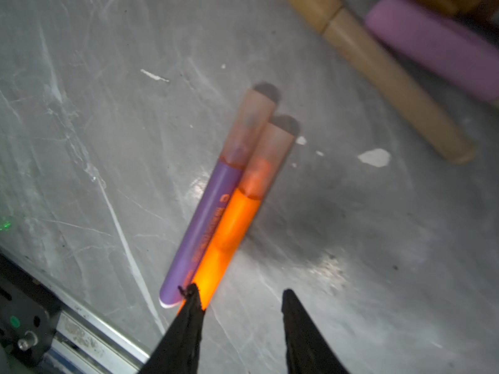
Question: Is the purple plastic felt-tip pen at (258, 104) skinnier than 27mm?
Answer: Yes.

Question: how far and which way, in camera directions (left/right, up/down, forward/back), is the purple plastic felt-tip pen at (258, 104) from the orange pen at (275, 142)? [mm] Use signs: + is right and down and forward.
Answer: (-8, -17, -2)

